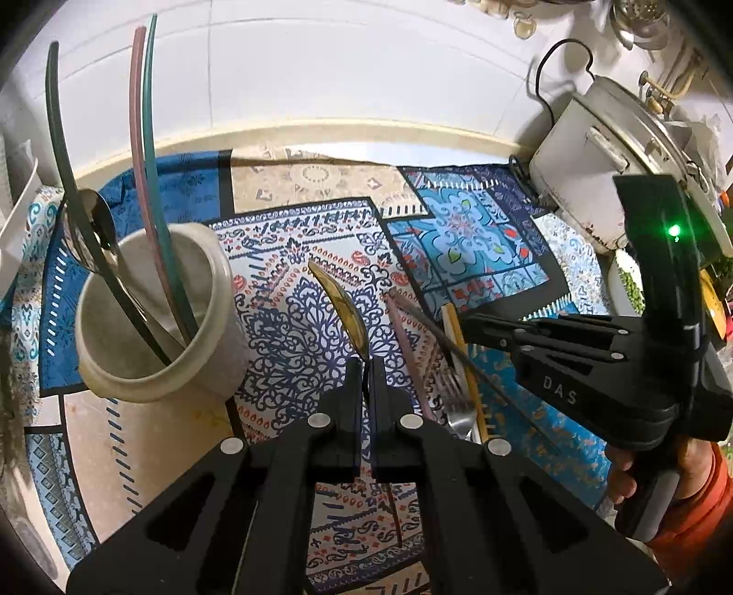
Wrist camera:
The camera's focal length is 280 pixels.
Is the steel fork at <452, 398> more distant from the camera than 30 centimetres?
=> No
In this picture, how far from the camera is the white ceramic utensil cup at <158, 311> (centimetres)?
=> 12.7 centimetres
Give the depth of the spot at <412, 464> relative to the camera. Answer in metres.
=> 0.066 metres
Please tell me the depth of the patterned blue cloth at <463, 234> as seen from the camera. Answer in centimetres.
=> 30.0 centimetres
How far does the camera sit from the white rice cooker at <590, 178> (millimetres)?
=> 293 millimetres
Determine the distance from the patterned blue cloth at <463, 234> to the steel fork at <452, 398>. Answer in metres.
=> 0.182 metres
